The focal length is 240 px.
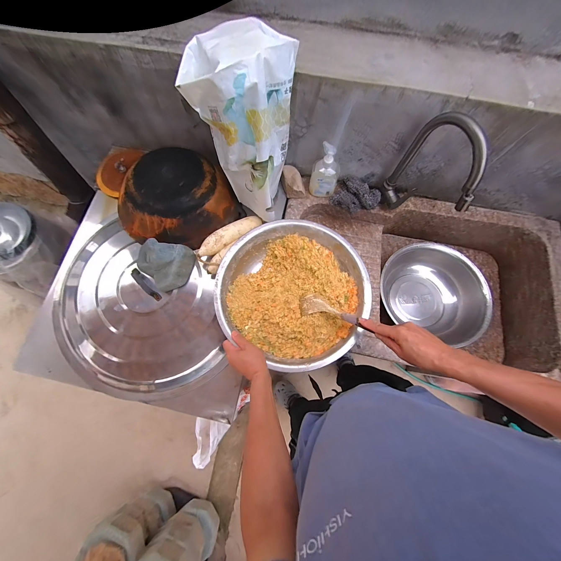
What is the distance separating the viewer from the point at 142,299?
0.640m

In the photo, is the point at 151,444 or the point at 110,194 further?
the point at 151,444

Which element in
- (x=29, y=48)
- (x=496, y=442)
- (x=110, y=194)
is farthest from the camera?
(x=110, y=194)

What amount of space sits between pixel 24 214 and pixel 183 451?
3.806ft

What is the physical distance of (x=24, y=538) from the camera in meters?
0.982

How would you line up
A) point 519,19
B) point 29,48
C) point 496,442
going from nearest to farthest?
point 496,442 → point 519,19 → point 29,48

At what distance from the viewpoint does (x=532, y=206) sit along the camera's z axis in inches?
28.60

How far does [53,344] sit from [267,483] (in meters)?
0.709

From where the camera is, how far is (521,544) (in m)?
0.151

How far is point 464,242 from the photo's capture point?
86.8 centimetres

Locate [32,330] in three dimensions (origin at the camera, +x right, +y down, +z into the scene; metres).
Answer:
(-0.708, 0.144, 0.677)

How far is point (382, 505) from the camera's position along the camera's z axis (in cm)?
20.9

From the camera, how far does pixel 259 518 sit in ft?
1.009

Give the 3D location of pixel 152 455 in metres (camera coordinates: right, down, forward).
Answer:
(-0.601, 0.823, 1.113)

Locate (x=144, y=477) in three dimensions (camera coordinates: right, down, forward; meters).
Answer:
(-0.629, 0.912, 1.098)

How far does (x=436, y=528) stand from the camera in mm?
174

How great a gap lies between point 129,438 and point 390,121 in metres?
1.624

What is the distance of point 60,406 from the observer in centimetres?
117.9

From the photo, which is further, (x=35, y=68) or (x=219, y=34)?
(x=35, y=68)

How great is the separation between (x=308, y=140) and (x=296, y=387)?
3.560ft

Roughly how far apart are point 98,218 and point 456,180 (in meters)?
1.098

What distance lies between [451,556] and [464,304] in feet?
2.701

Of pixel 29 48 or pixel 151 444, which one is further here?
pixel 151 444
